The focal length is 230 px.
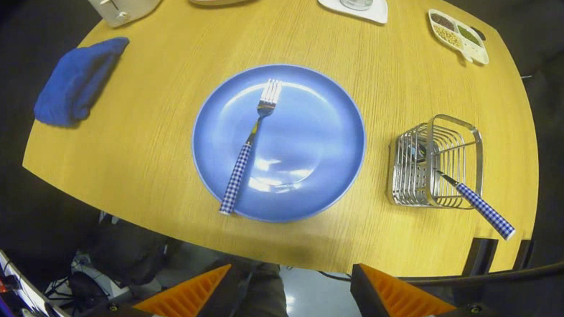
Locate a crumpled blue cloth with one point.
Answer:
[77,82]

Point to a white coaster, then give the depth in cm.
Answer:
(376, 13), 34.9 cm

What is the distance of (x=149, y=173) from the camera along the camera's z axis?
29.5 centimetres

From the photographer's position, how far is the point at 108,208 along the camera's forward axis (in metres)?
0.286

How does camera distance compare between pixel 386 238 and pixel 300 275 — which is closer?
pixel 386 238

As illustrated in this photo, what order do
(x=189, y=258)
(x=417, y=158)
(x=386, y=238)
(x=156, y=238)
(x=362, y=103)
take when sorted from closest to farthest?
(x=417, y=158)
(x=386, y=238)
(x=362, y=103)
(x=156, y=238)
(x=189, y=258)

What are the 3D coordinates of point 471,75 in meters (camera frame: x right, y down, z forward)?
(0.369, -0.206, 0.327)

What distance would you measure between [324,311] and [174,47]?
1.310m

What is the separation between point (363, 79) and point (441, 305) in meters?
0.339

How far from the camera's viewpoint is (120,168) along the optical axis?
297mm

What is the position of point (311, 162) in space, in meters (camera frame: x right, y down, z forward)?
(0.037, 0.005, 0.292)

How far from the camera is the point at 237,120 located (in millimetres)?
300

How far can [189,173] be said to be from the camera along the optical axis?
0.295 m

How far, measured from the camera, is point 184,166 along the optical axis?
29.7 centimetres

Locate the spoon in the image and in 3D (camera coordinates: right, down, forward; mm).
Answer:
(476, 197), at (199, 40, 178)

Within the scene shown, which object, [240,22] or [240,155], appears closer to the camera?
[240,155]

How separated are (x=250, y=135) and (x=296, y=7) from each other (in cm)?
31.7

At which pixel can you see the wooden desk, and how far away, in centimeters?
(157, 150), 30.2 centimeters

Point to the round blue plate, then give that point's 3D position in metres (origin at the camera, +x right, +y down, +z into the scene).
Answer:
(307, 150), at (0.032, -0.012, 0.296)

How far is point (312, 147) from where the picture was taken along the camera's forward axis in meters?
0.296

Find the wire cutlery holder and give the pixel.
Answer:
(436, 161)

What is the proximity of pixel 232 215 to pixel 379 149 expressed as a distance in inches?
8.66

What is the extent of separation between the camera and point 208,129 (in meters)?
0.290
